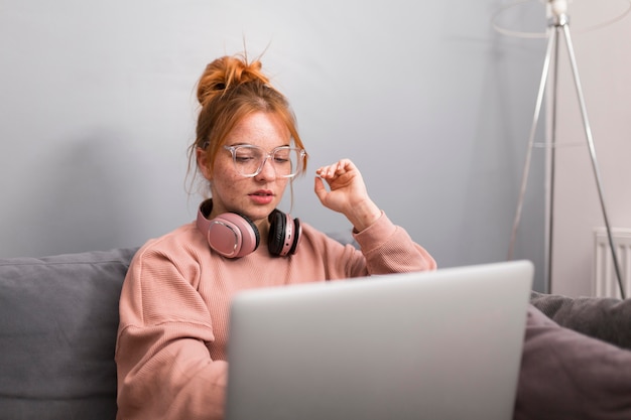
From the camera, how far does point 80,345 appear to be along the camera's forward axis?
1.34 m

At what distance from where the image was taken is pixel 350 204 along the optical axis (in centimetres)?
162

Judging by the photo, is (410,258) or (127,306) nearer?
(127,306)

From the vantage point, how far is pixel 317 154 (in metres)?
2.20

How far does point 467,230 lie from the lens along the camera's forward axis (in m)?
2.65

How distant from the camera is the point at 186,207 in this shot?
76.5 inches

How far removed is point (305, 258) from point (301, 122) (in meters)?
0.70

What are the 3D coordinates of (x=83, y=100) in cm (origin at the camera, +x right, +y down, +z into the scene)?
(-65, -31, 174)

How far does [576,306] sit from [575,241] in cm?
175

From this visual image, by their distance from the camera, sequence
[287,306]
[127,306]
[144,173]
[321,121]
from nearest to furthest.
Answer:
[287,306], [127,306], [144,173], [321,121]

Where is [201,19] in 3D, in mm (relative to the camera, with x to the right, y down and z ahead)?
(-357, -595, 1934)

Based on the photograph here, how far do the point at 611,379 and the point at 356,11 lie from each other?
1.77m

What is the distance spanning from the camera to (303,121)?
2.17 m

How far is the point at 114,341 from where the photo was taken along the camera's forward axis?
1.38m

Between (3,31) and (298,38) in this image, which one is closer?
(3,31)

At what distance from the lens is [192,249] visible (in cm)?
141

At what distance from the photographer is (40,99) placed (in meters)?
1.68

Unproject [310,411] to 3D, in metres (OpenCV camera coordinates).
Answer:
(-0.01, 0.24, 0.75)

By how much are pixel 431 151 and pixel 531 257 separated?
32.0 inches

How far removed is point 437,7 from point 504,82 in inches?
18.6

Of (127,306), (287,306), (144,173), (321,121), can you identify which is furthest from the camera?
(321,121)

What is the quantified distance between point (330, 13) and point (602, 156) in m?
1.33
